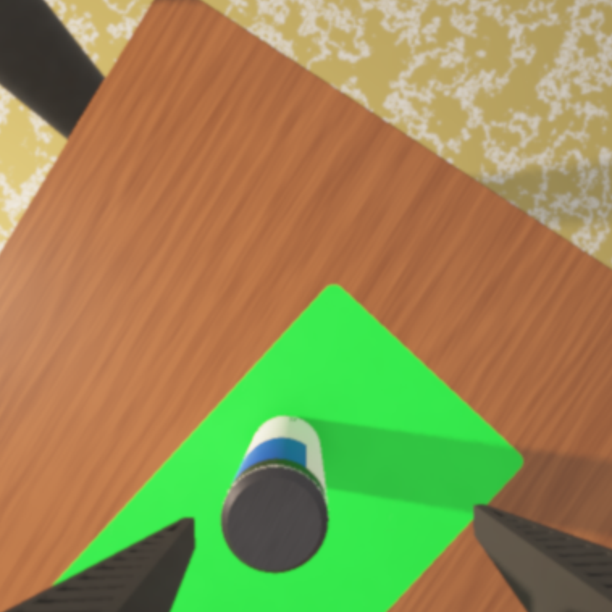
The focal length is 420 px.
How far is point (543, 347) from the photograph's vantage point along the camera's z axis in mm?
332

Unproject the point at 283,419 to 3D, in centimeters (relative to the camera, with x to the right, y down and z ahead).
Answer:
(-1.6, 8.8, 31.2)

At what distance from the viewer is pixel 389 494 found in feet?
1.059

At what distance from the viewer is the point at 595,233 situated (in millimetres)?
1151

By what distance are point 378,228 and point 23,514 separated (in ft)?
1.180

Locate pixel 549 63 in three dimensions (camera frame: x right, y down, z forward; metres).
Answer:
(0.649, -0.627, 1.184)

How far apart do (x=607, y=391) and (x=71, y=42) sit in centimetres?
59.4

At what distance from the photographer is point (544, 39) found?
118.8cm

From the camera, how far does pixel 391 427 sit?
32.7 cm

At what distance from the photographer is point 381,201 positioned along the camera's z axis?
1.117ft

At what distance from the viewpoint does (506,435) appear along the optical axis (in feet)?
1.072

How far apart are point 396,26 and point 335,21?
6.35 inches

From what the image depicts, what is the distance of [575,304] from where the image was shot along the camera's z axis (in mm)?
335

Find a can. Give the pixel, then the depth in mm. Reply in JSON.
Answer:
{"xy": [278, 499], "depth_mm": 193}
